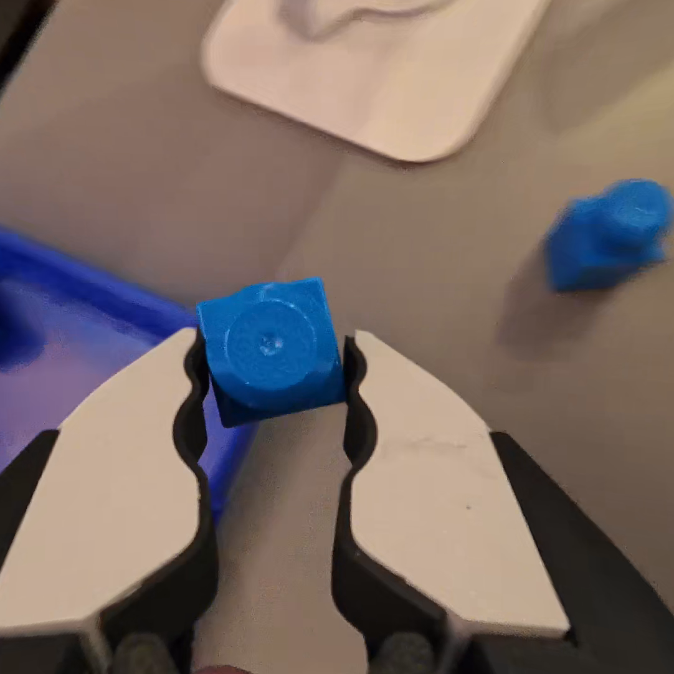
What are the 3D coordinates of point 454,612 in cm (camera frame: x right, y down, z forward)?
(1.4, 3.5, 6.2)

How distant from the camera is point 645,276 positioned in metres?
0.27

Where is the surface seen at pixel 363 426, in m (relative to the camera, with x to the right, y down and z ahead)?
(0.004, 0.018, 0.096)

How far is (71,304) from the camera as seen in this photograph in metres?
0.29

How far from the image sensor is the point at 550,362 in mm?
262

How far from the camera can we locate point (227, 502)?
10.14 inches

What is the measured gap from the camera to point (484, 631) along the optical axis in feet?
0.20

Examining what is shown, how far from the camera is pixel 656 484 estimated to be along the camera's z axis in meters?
0.25

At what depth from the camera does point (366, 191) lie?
0.29 meters

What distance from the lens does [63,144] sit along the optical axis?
0.31m

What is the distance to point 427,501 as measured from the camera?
0.08 m

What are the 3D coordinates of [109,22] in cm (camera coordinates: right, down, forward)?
(-15.2, -20.2, 32.8)
